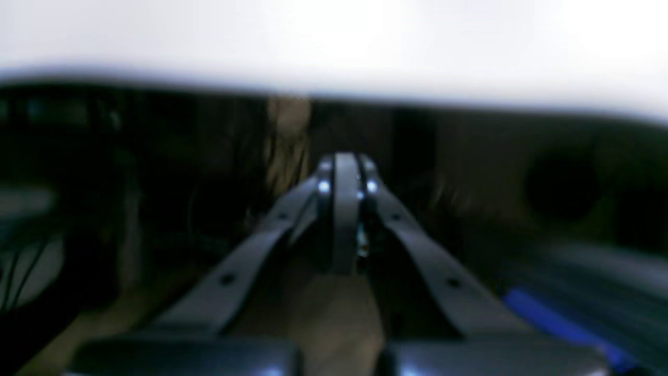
Straight-line distance, point x=424, y=78 to point x=35, y=62, in centimeters?
Answer:
20 cm
So how far away from us is point x=360, y=53 in this picture, in centimeters?
Answer:
15 cm
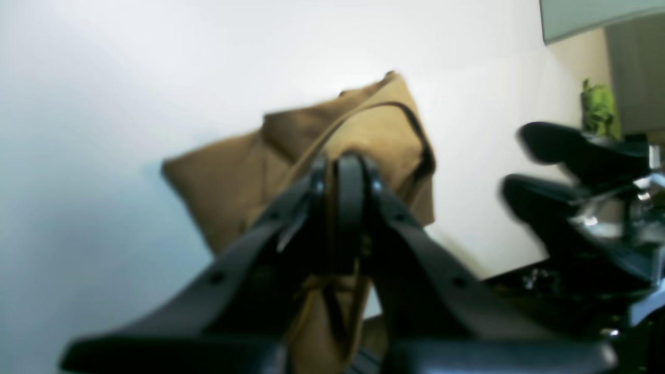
Straight-line distance, point x=215, y=193 to point x=140, y=267, in centimeters?
Answer:
6 cm
So how far away from us is point x=489, y=109 in this picture, in centimeters?
Answer:
41 cm
